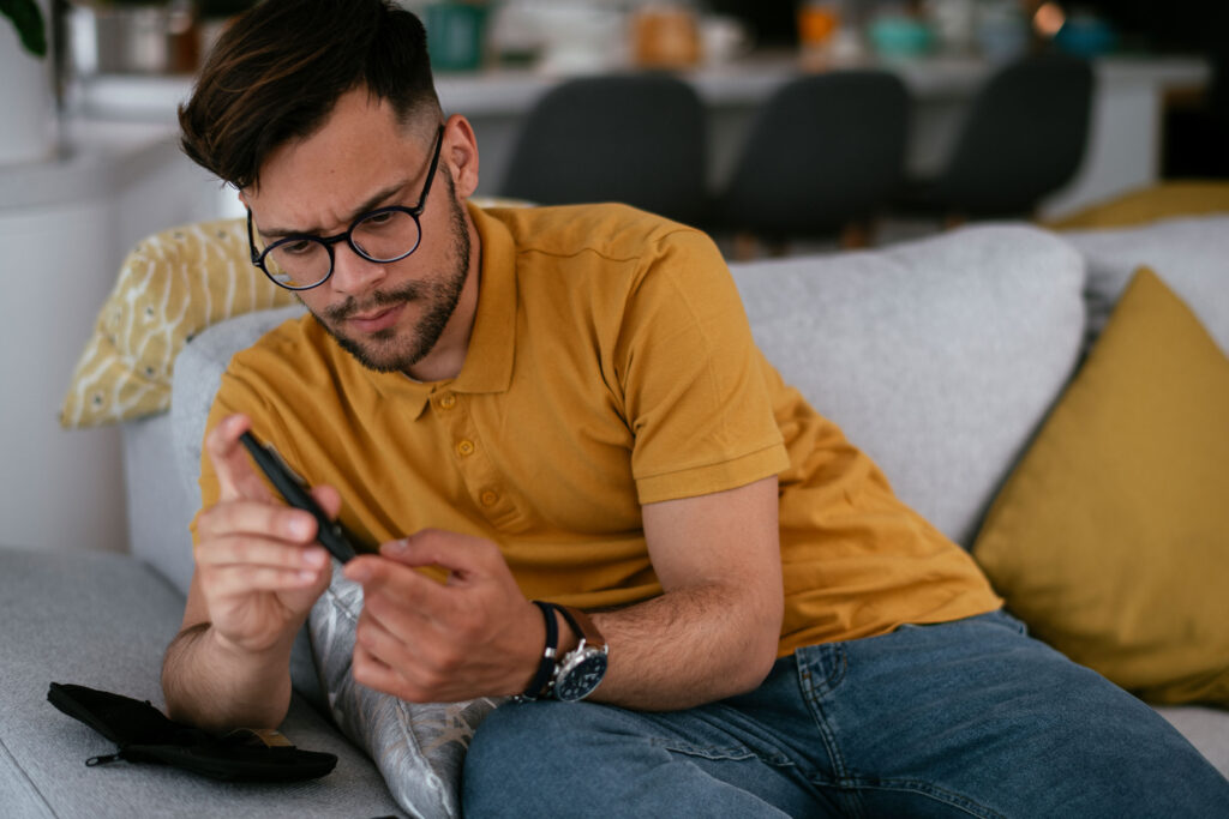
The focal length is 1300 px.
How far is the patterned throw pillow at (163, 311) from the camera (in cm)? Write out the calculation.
Endpoints: (59, 414), (249, 253)
Actual size ≈ 30.6 cm
Size in pixels = √((249 − 59)² + (414 − 253)²) = 249 px
Distance = focal length × actual size / size in pixels = 1300 × 30.6 / 249 = 159.8 cm
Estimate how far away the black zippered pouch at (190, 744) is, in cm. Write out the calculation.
Endpoints: (46, 698), (333, 770)
Actual size ≈ 26.1 cm
Size in pixels = √((333 − 46)² + (770 − 698)²) = 296 px
Distance = focal length × actual size / size in pixels = 1300 × 26.1 / 296 = 114.6 cm
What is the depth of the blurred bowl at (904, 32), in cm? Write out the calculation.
Endpoints: (868, 34), (931, 34)
Actual size ≈ 22.6 cm
Size in pixels = 931 − 868 = 63 px
Distance = focal length × actual size / size in pixels = 1300 × 22.6 / 63 = 466.3 cm
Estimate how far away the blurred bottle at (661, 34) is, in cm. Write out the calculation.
Endpoints: (630, 38), (699, 38)
Actual size ≈ 21.6 cm
Size in pixels = 699 − 630 = 69 px
Distance = focal length × actual size / size in pixels = 1300 × 21.6 / 69 = 407.0 cm
